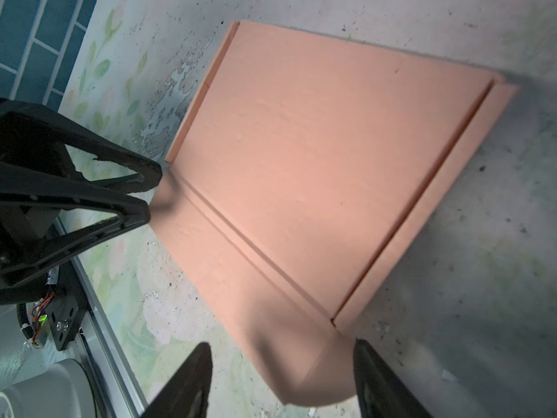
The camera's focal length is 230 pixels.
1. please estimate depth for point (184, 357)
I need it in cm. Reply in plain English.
Point (184, 357) is at a depth of 18.8 centimeters.
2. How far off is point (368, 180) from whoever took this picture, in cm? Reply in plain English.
Point (368, 180) lies at roughly 9.7 centimeters from the camera.
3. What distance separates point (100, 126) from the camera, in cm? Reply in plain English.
Point (100, 126) has a depth from the camera of 33.7 centimeters.
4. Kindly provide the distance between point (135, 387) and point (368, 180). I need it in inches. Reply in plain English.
The distance from point (135, 387) to point (368, 180) is 10.5 inches.
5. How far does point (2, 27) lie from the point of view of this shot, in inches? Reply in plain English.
The distance from the camera to point (2, 27) is 15.9 inches.
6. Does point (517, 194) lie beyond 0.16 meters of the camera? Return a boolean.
false
